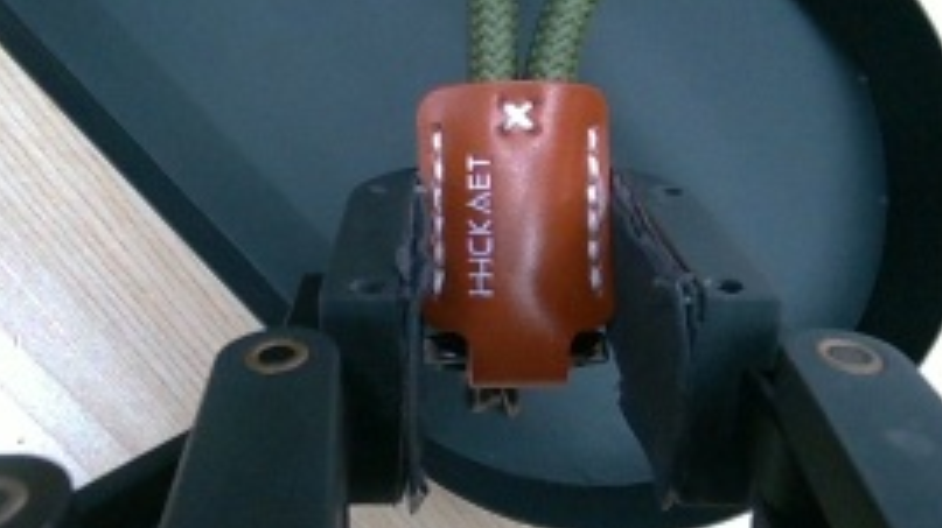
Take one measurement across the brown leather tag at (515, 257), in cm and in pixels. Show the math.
Real span ≈ 3.7 cm
Edge pixels: (511, 81), (518, 382)
Apparent span = sqrt((518 - 511)^2 + (382 - 81)^2) = 301 px
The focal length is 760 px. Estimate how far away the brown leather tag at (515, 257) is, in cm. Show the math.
Distance from the camera = focal length * real span / apparent span = 760 * 3.7 / 301 = 9.3 cm
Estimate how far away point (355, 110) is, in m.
0.192
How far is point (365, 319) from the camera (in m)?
0.074
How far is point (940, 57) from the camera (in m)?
0.162
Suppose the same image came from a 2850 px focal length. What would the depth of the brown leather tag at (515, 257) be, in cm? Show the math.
Distance from the camera = focal length * real span / apparent span = 2850 * 3.7 / 301 = 35.0 cm
